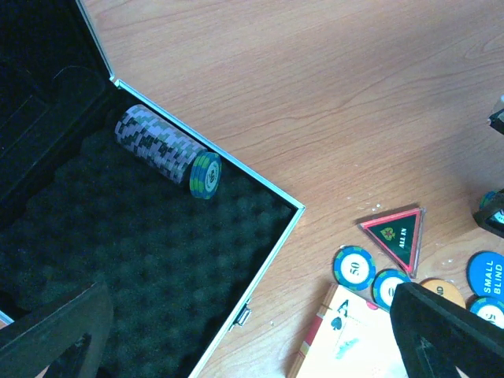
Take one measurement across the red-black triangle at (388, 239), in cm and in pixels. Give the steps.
Physical size ≈ 5.0 cm
Edges: (370, 238), (420, 243)
Size in the image = √((420 − 370)² + (243 − 238)²) = 50 px
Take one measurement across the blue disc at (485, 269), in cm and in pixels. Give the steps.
Physical size ≈ 4.1 cm
Edges: (485, 251), (485, 295)
Size in the image = 295 − 251 = 44 px
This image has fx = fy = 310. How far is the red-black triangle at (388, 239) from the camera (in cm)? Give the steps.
Distance from the camera = focal length × physical size / size in the image = 310 × 5.0 / 50 = 31.0 cm
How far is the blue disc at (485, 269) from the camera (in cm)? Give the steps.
Distance from the camera = focal length × physical size / size in the image = 310 × 4.1 / 44 = 28.9 cm
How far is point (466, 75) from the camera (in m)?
0.34
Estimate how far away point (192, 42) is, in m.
0.33
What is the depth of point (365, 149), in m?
0.31
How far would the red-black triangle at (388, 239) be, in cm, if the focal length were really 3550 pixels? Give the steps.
Distance from the camera = focal length × physical size / size in the image = 3550 × 5.0 / 50 = 355.0 cm
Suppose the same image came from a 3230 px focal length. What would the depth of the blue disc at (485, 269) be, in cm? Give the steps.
Distance from the camera = focal length × physical size / size in the image = 3230 × 4.1 / 44 = 301.0 cm
